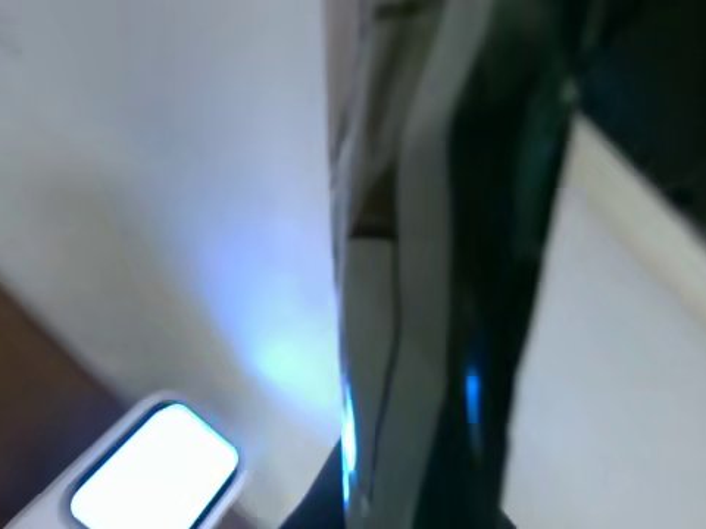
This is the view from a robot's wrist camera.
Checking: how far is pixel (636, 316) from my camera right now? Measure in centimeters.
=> 25.3 centimeters
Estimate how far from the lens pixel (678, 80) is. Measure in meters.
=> 0.214 meters
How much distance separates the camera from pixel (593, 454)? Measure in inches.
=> 11.3 inches
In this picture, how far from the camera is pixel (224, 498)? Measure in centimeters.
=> 31.8 centimeters
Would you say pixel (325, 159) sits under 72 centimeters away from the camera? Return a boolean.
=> true
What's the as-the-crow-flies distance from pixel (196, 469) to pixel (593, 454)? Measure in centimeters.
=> 25.4 centimeters
